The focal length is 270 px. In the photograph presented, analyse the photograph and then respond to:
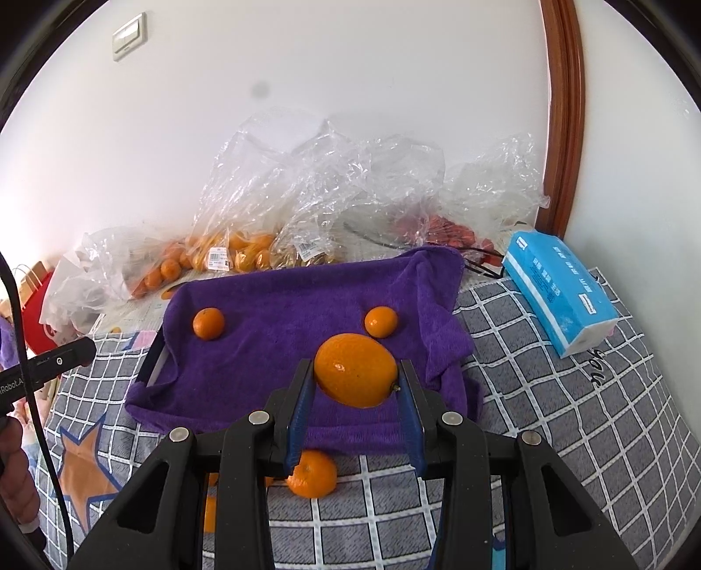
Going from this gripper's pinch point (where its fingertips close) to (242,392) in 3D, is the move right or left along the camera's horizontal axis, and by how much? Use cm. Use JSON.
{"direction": "left", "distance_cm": 11.3}

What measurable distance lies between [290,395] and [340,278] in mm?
252

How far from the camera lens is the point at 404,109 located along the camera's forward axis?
0.355 m

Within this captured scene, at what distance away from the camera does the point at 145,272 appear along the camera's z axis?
0.349 m

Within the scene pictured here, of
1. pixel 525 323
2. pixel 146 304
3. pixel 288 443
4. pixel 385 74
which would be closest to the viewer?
pixel 288 443

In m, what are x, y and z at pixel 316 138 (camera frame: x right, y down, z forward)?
(-0.061, -0.251, 0.369)

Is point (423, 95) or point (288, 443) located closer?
point (288, 443)

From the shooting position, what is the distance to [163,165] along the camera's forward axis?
0.365 m

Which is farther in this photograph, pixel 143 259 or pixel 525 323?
pixel 143 259

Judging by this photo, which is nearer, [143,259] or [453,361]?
[453,361]

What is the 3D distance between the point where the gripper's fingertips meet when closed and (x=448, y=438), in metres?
0.066

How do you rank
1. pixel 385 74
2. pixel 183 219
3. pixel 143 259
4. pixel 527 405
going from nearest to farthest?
1. pixel 527 405
2. pixel 385 74
3. pixel 143 259
4. pixel 183 219

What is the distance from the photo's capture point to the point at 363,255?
1.192ft

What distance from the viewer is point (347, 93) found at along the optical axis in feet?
1.098

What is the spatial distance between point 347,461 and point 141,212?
0.589 m

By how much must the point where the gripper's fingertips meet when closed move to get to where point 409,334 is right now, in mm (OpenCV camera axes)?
(55, 1, 146)

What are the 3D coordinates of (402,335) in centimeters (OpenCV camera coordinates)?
(4.9, 3.9, 27.6)

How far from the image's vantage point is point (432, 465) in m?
0.062

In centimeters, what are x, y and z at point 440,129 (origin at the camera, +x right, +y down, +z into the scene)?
(14.4, -28.6, 37.6)

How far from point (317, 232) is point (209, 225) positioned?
0.631 feet

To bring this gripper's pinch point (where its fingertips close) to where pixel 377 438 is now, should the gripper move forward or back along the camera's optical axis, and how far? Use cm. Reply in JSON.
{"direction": "forward", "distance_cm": 4.8}

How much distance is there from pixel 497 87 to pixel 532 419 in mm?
505

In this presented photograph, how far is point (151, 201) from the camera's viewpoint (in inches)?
15.98

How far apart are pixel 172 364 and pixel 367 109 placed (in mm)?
459

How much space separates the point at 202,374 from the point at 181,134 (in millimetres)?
406

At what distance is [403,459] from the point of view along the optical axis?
185 mm

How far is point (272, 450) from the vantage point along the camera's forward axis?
0.065 m
